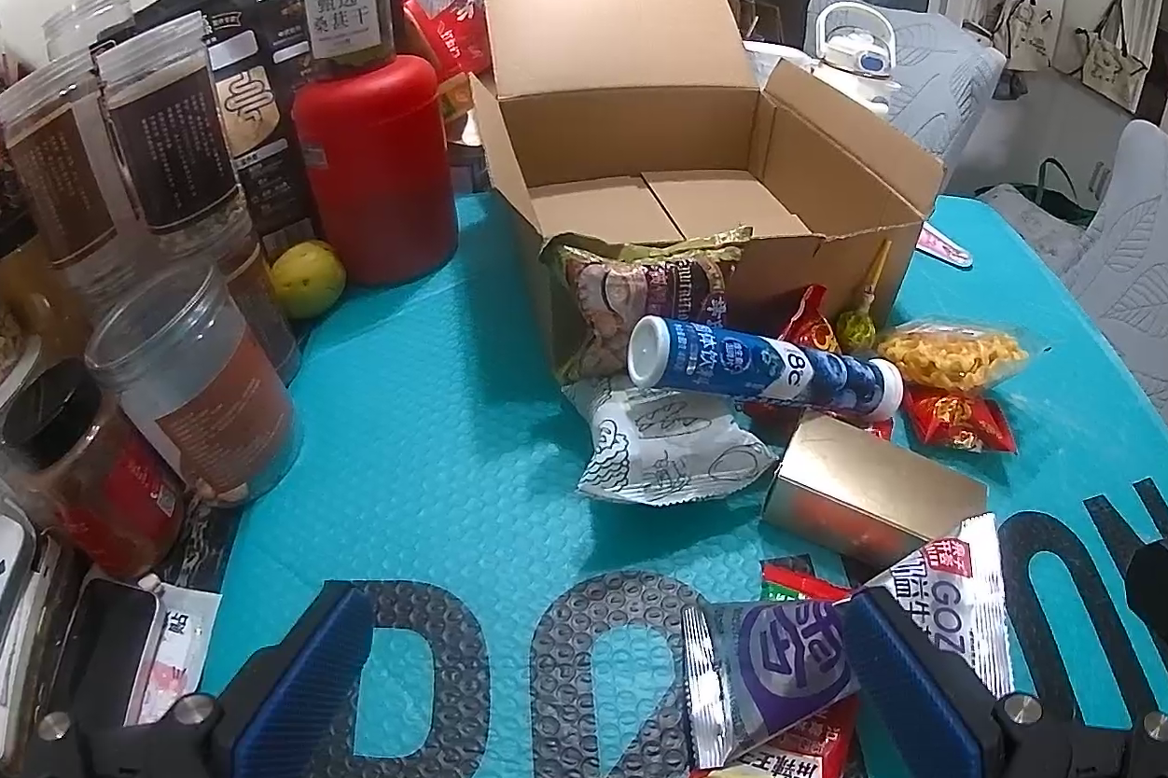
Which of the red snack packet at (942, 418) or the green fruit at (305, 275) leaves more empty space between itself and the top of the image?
The red snack packet
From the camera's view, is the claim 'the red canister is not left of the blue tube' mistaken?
Yes
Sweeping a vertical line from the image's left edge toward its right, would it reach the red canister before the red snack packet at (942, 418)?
Yes
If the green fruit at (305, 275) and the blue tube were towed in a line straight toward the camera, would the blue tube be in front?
Yes
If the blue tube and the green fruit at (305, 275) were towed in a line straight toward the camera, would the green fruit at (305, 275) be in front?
No
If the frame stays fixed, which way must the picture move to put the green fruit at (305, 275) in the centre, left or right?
Right
